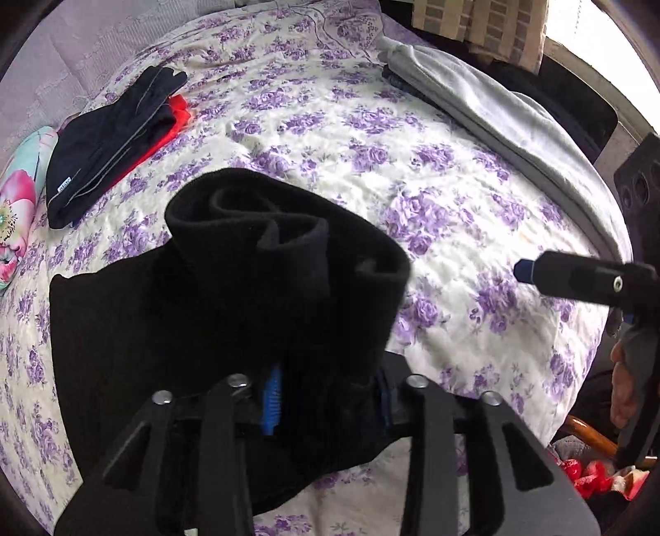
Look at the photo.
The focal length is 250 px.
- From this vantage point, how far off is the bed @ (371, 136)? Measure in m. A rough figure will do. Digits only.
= 0.26
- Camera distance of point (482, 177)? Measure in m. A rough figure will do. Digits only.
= 0.22
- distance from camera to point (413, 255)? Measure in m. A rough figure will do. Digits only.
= 0.19
